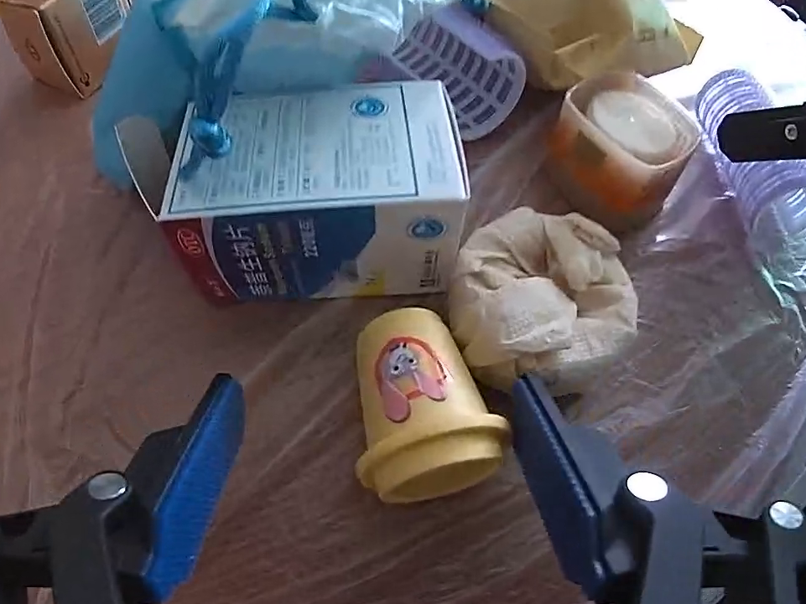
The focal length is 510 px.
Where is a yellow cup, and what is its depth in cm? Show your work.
Location: (421, 404)
Edges: (360, 405), (487, 406)
Span in the image = sqrt((487 - 360)**2 + (406 - 405)**2) = 127 px
Actual span ~ 2.8 cm
Depth = focal length * actual span / span in the image = 510 * 2.8 / 127 = 11.2 cm
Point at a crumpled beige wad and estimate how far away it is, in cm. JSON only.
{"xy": [543, 303], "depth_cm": 12.2}
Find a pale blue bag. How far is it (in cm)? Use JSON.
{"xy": [278, 2], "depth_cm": 9.8}
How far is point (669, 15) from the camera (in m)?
0.17
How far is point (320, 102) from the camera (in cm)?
13.4
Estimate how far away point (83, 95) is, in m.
0.21
